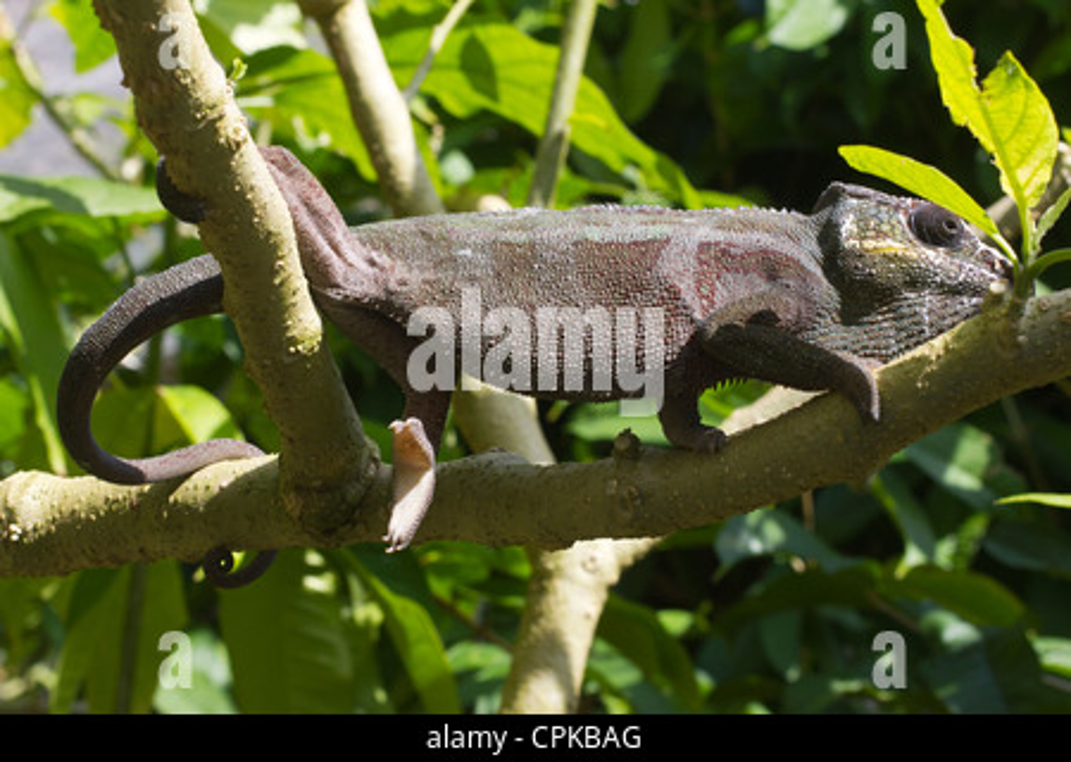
Now find how far the chameleon seen at column 586, row 277 is from the surface at column 420, row 613. No need to be exact. Answer in a sentence. Answer: Measured point to point, the surface at column 420, row 613 and the chameleon seen at column 586, row 277 are 152 millimeters apart.
Give me the depth of the chameleon seen at column 586, row 277. No need to be exact. Answer in a sentence. Answer: The estimated depth of the chameleon seen at column 586, row 277 from the camera is 425 millimeters.
Say the depth of the surface at column 420, row 613. No need to be exact. Answer in a sentence. Answer: The range from the camera to the surface at column 420, row 613 is 542 millimeters.
